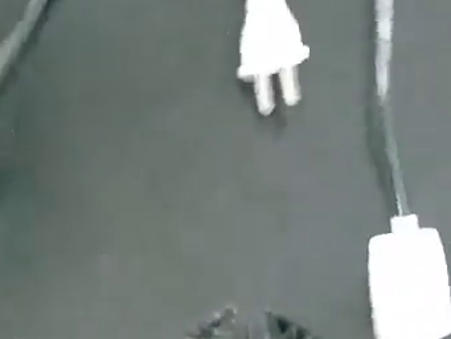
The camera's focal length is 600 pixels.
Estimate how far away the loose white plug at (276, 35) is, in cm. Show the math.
Actual size ≈ 2.4 cm
Edge pixels: (240, 34), (301, 37)
Apparent size = √((301 - 240)² + (37 - 34)²) = 61 px
Distance = focal length · actual size / apparent size = 600 · 2.4 / 61 = 23.6 cm
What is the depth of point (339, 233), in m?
0.268
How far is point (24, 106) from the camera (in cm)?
21.2
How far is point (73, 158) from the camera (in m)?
0.221
